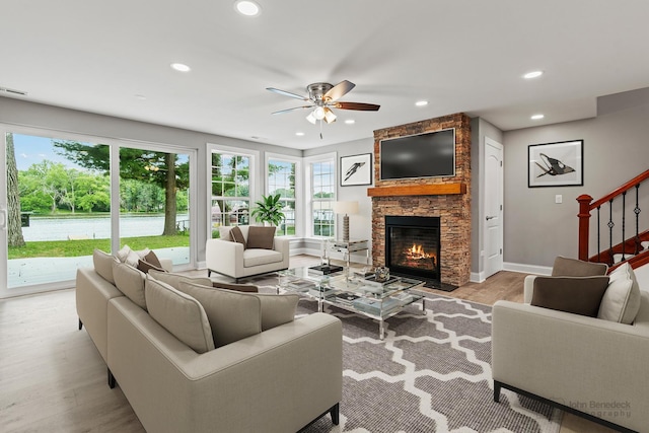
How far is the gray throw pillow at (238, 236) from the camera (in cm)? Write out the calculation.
Edge pixels: (234, 226), (244, 249)
True size ~ 40.6 cm
Apparent size = sqrt((244 - 234)**2 + (249 - 226)**2) = 25 px
Focal length ~ 310 px
Depth = focal length * true size / apparent size = 310 * 40.6 / 25 = 503.4 cm
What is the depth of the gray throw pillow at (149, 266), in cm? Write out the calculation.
Edge pixels: (138, 260), (165, 272)
True size ~ 20.7 cm
Apparent size = sqrt((165 - 138)**2 + (272 - 260)**2) = 30 px
Depth = focal length * true size / apparent size = 310 * 20.7 / 30 = 213.9 cm
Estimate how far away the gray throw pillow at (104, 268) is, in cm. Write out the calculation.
Edge pixels: (95, 249), (114, 284)
True size ~ 30.8 cm
Apparent size = sqrt((114 - 95)**2 + (284 - 249)**2) = 40 px
Depth = focal length * true size / apparent size = 310 * 30.8 / 40 = 238.7 cm
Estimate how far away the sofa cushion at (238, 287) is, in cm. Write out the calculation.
Edge pixels: (212, 285), (258, 289)
True size ~ 24.4 cm
Apparent size = sqrt((258 - 212)**2 + (289 - 285)**2) = 46 px
Depth = focal length * true size / apparent size = 310 * 24.4 / 46 = 164.4 cm
